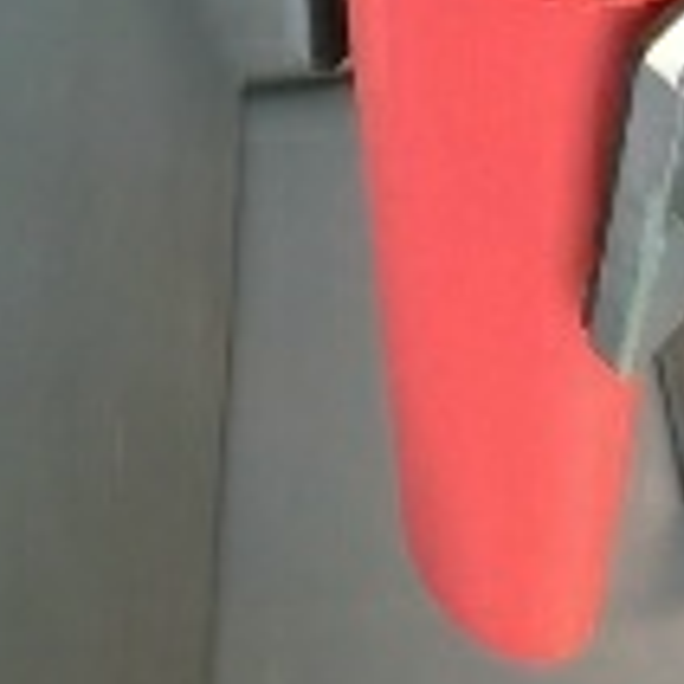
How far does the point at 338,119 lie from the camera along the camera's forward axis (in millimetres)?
572

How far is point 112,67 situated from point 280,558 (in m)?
0.20

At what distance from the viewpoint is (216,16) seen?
1.901ft

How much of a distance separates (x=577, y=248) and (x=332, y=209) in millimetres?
391

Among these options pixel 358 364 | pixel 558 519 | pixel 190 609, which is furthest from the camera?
pixel 358 364

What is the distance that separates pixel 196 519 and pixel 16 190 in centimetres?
12.9

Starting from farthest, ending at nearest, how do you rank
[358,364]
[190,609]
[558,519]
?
[358,364], [190,609], [558,519]

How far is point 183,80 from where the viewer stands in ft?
1.79

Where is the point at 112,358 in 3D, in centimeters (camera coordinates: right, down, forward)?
(-9.7, 0.5, 44.2)

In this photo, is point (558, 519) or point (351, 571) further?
point (351, 571)

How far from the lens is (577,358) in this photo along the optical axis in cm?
16.8

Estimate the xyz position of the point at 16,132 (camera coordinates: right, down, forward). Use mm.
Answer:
(-140, -68, 449)

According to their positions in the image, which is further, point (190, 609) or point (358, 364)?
point (358, 364)

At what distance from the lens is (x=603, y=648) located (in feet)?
1.33

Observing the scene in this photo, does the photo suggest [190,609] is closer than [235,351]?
Yes

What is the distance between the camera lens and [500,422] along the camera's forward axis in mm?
178

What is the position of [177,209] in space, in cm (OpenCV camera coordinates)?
(-8.0, -4.9, 50.4)

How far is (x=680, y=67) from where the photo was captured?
10.8 cm

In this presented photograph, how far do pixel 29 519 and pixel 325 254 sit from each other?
0.20 meters

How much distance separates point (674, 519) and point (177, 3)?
33.6 centimetres

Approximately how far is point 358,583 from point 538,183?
0.31 meters

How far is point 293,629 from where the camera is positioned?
0.43 metres

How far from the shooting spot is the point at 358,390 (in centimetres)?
48.3
